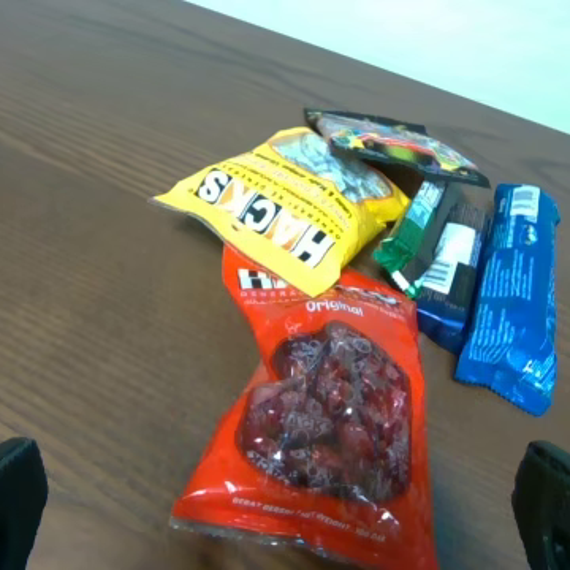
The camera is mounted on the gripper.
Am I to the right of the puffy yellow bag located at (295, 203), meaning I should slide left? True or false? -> false
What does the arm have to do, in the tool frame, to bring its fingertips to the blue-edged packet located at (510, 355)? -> 126mm right; 82mm down; 159mm forward
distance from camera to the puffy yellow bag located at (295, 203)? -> 288mm
